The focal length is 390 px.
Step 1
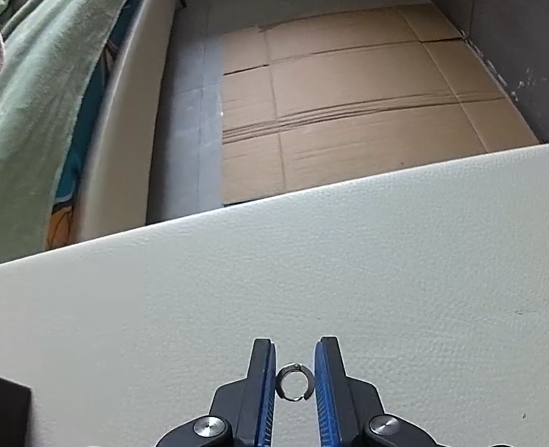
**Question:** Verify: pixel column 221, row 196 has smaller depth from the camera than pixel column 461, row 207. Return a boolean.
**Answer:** false

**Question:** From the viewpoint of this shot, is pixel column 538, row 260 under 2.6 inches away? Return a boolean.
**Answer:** false

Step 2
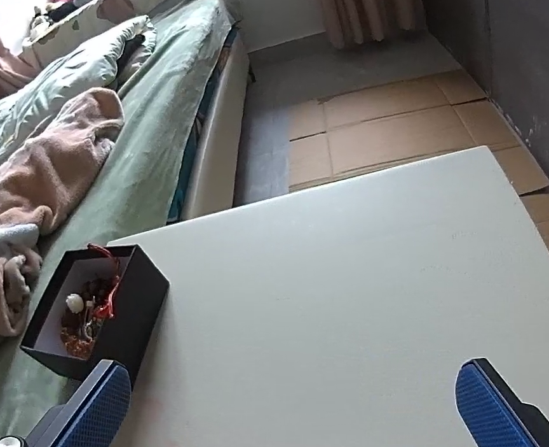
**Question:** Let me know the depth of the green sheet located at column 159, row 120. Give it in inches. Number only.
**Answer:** 26.9

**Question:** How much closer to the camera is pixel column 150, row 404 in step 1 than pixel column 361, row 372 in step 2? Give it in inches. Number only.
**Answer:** 3.7

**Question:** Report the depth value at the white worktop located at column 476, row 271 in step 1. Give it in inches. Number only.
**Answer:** 5.9

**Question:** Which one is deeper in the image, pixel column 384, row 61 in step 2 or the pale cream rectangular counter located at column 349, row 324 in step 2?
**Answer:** pixel column 384, row 61 in step 2

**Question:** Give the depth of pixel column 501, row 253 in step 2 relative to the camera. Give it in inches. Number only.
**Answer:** 10.2

